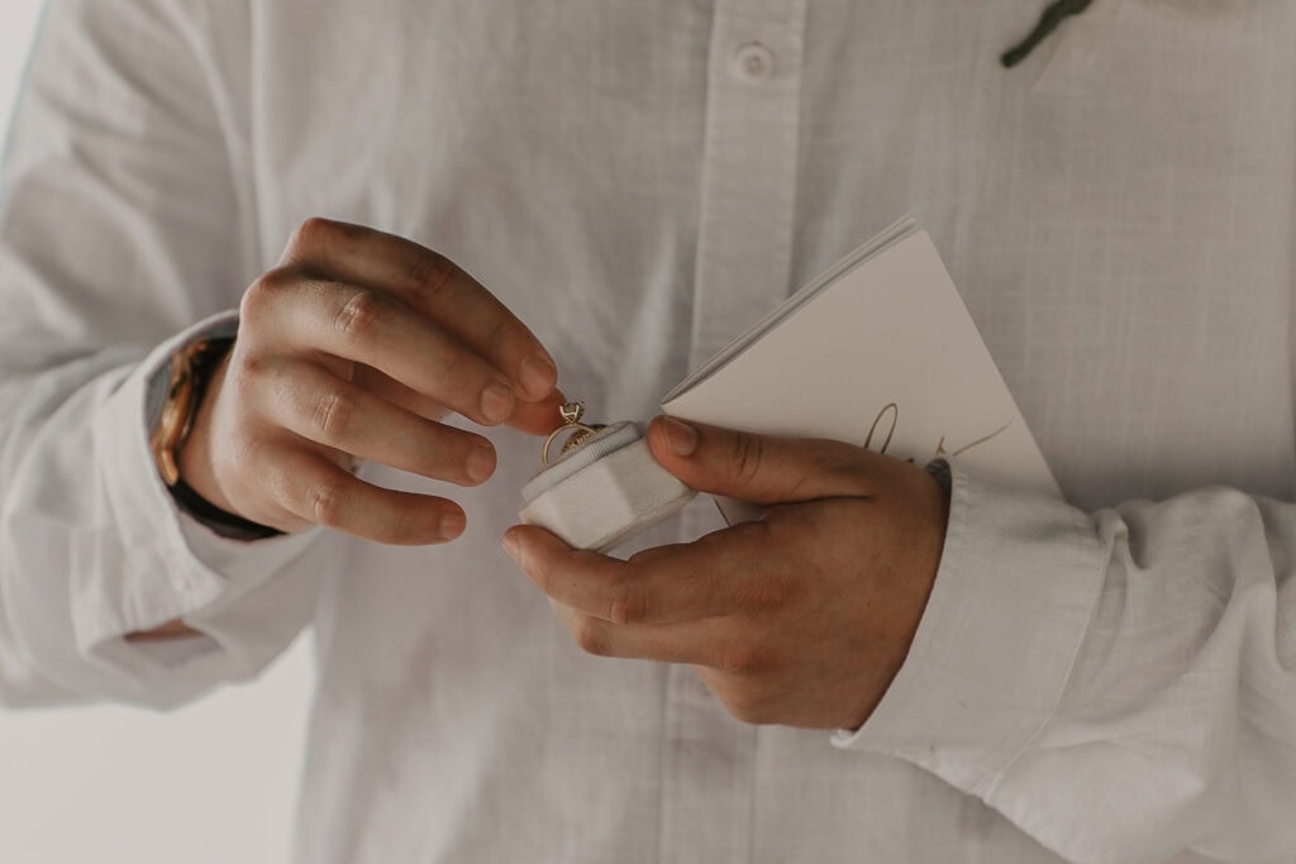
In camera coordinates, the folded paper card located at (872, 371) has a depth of 589 mm.
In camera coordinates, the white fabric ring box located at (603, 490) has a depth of 540 mm.
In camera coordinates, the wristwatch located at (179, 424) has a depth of 654 mm.
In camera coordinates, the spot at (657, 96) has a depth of 648 mm.
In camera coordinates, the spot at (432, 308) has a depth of 557 mm.
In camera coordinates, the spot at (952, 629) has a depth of 597 mm.
